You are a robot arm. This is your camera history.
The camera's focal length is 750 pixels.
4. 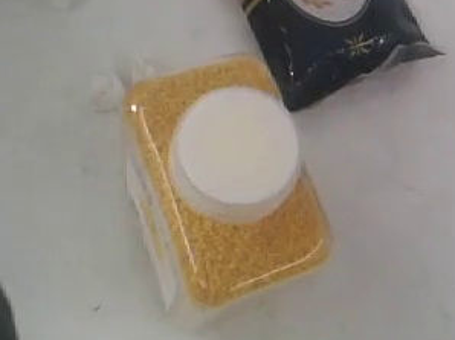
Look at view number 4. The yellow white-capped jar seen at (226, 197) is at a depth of 224 mm.
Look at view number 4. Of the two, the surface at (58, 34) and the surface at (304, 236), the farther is the surface at (58, 34).
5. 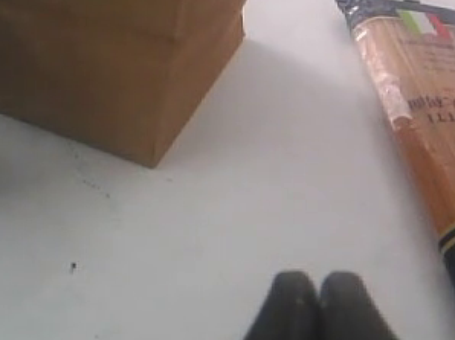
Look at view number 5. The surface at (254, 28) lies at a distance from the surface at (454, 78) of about 132 mm.
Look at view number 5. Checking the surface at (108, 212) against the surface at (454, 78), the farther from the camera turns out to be the surface at (454, 78).
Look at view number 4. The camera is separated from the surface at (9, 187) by 372 mm.
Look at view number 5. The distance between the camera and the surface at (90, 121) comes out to 356 mm.
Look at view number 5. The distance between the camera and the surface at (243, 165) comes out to 381 mm.
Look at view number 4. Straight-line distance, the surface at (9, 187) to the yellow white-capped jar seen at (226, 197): 181 mm.
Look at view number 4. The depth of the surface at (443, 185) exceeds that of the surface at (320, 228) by 145 mm.
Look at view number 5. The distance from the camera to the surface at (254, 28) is 484 mm.
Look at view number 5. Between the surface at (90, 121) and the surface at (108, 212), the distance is 46 mm.
